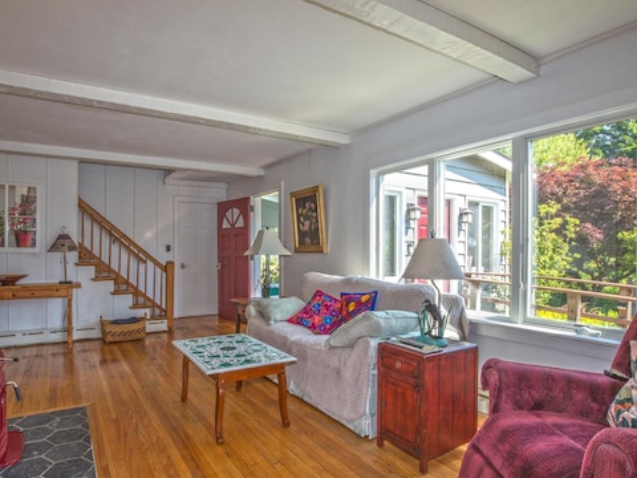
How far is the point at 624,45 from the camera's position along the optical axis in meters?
2.40

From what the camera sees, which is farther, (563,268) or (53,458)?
(563,268)

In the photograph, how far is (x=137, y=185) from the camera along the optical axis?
6273 mm

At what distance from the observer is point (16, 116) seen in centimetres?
349

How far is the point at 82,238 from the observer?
545 cm

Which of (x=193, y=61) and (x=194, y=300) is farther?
(x=194, y=300)

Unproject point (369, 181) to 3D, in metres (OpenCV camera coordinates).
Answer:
(0.50, -0.58, 4.09)

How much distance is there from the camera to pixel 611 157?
2554 mm

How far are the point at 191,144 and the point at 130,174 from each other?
7.38ft

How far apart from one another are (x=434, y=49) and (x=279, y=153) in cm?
302

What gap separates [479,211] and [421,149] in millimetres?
722

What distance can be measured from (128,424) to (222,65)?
8.34 feet

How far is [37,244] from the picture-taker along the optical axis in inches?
191

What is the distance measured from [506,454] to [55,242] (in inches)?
205

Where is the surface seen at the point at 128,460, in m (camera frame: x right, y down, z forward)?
(-1.10, 1.28, 2.19)

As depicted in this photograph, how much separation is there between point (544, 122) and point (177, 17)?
2347mm

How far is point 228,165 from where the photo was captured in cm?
570

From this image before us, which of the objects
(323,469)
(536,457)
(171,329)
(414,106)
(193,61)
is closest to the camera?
(536,457)

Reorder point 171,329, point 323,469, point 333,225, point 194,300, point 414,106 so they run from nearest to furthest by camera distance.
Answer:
point 323,469 < point 414,106 < point 333,225 < point 171,329 < point 194,300

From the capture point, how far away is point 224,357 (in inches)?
103

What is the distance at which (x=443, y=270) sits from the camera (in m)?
2.41

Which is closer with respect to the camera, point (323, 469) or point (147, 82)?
point (323, 469)

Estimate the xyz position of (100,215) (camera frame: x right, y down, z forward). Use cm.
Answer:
(-316, -33, 551)
